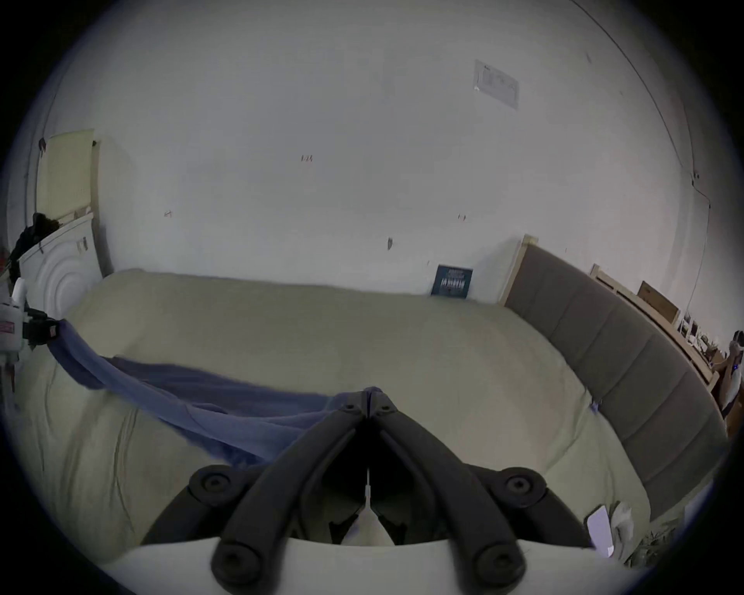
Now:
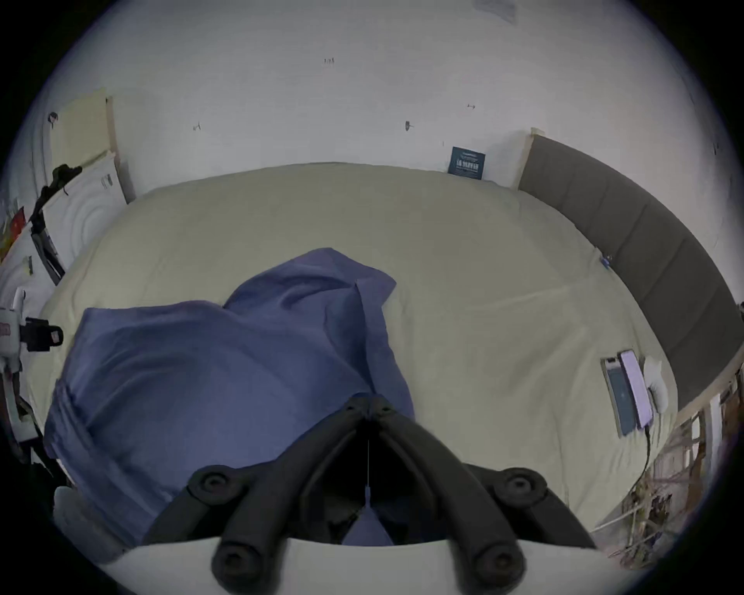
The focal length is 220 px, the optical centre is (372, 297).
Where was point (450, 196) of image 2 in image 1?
[430, 357]
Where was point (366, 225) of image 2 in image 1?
hidden
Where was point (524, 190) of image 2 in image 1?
[511, 309]
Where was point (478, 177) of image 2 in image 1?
[463, 296]
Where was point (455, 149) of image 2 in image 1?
[440, 267]
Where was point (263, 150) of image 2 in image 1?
[233, 257]
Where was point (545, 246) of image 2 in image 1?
[529, 422]
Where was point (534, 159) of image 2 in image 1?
[525, 273]
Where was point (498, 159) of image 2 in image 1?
[485, 274]
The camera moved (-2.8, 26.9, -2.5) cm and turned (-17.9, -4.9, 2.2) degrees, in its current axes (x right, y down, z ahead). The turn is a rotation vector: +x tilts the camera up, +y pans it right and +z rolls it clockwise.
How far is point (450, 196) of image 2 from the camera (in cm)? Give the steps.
Match in image 1: (430, 357)
Lens distortion: too large to triangulate
Depth by eye ≈ 57.1 cm
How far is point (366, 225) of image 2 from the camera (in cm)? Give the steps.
Match in image 1: hidden, so can't triangulate
Depth by eye ≈ 40.3 cm
